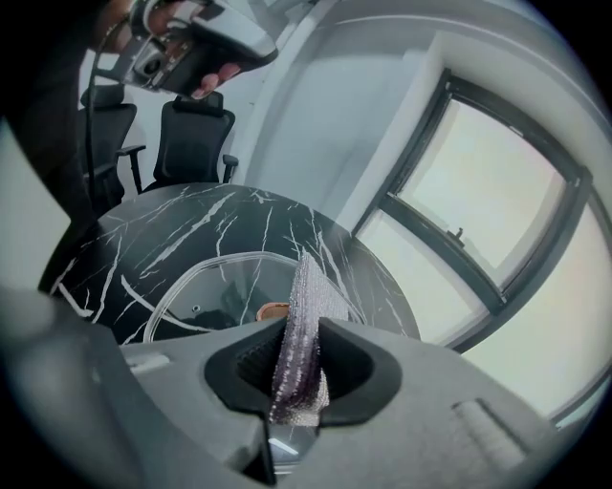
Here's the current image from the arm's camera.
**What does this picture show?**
It shows a fisheye view of a gripper holding a piece of fabric in a room with a round table, chairs and a window.

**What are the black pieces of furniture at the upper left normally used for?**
Sitting on

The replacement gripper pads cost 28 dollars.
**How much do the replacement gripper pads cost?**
28 dollars

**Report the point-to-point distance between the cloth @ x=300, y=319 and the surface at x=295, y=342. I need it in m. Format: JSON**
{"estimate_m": 0.017}

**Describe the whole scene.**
A gripper holds a folded piece of textured, purplish-grey fabric above a round black table with white marble-like veins. Two black office chairs stand behind the table, and there is a dark-framed window on the right. At the upper left, a hand holds another device.

